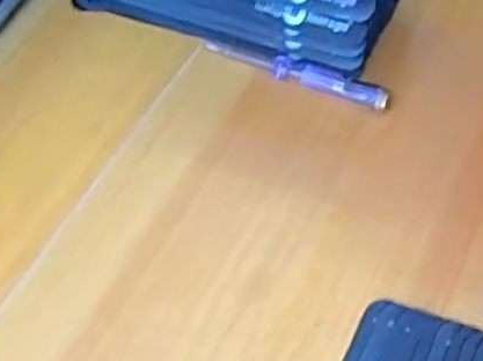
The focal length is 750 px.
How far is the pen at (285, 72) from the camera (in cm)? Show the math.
Edge pixels: (203, 42), (390, 100)
Actual size across the view ≈ 11.0 cm
Apparent size = √((390 - 203)² + (100 - 42)²) = 196 px
Depth = focal length · actual size / apparent size = 750 · 11.0 / 196 = 42.1 cm
